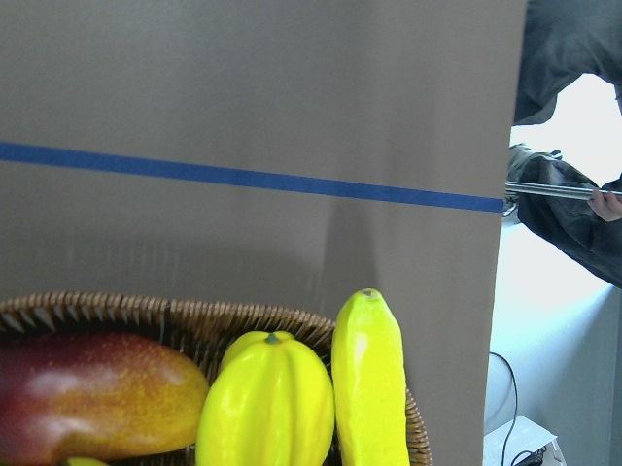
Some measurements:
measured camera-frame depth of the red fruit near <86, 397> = 20.4 cm.
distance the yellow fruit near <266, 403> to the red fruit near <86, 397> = 8.2 cm.
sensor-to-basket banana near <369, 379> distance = 21.6 cm.
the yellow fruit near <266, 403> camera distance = 21.1 cm.
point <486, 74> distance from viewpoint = 32.1 cm.
